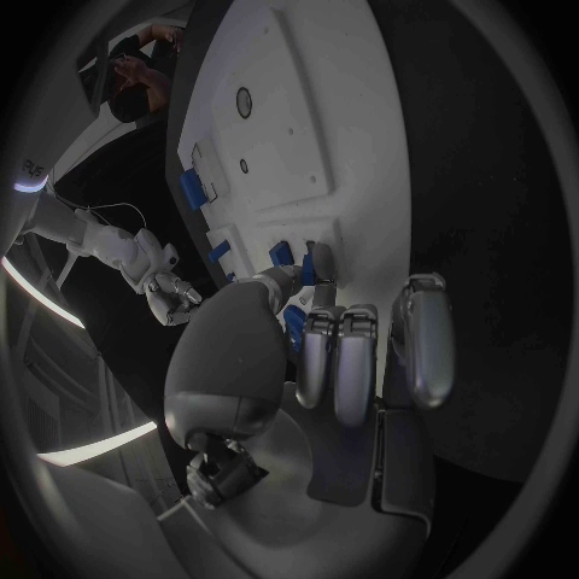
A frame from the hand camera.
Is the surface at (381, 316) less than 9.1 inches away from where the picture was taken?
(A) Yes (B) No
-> (A)
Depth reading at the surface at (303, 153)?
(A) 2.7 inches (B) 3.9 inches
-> (B)
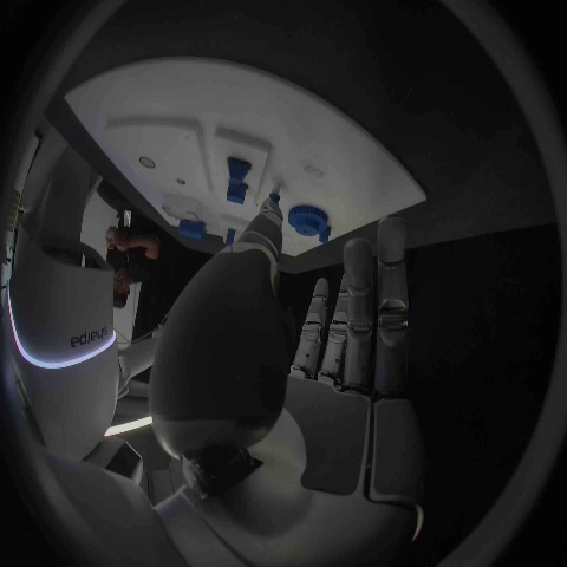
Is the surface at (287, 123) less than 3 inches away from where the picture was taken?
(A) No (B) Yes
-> (A)
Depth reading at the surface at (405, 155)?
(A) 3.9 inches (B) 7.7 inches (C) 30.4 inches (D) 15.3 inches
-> (A)
